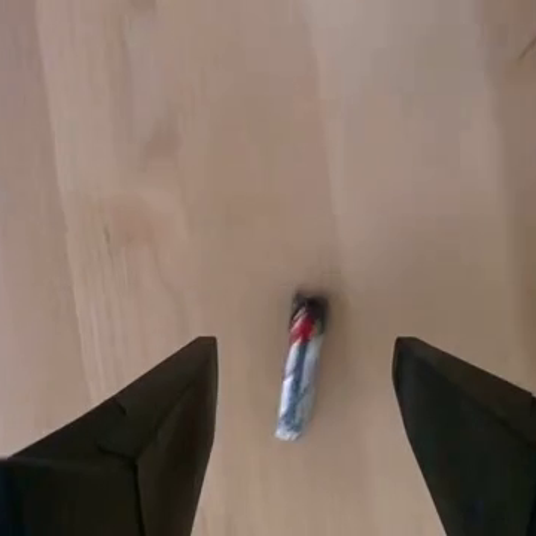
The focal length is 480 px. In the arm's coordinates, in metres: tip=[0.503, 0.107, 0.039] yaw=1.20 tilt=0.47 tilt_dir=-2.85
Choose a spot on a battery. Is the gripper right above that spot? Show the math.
Battery: at (310, 305)
Going straight down, the gripper lands at: (342, 340)
Error right in the picture ≈ -0.009 m
Error up in the picture ≈ 0.010 m
Picture right, in the arm's axes = (cos(yaw), sin(yaw)) = (cos(1.20), sin(1.20)) = (0.362, 0.932)
Picture up, in the arm's axes = (-sin(yaw), cos(yaw)) = (-0.932, 0.362)
Move = error right × picture right + error up × picture up = -0.009 × (0.362, 0.932) + 0.010 × (-0.932, 0.362) = (-0.013, -0.005) m
Goal = tip + move = (0.503, 0.107) + (-0.013, -0.005) = (0.490, 0.102) m
Length of the move = √((-0.013)² + (-0.005)²) = 0.014 m
Lined up (within 0.02 m)? 0.014 < 0.02, so yes
